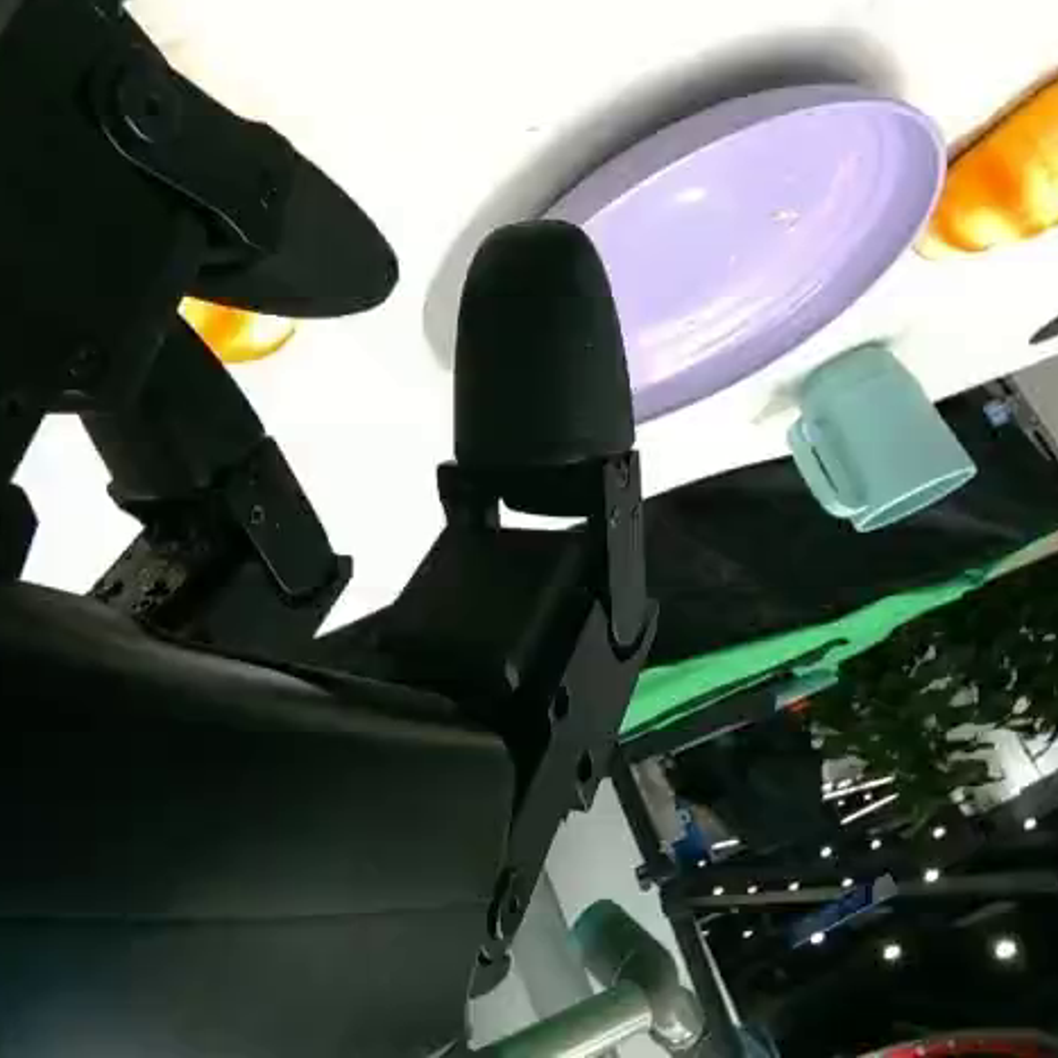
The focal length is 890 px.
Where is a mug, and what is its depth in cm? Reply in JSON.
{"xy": [871, 433], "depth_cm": 51.6}
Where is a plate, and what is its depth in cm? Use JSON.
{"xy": [757, 223], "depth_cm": 34.4}
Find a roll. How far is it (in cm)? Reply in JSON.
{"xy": [1050, 152], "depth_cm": 33.8}
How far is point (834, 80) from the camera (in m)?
0.289
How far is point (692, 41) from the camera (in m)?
0.248
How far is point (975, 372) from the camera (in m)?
0.677
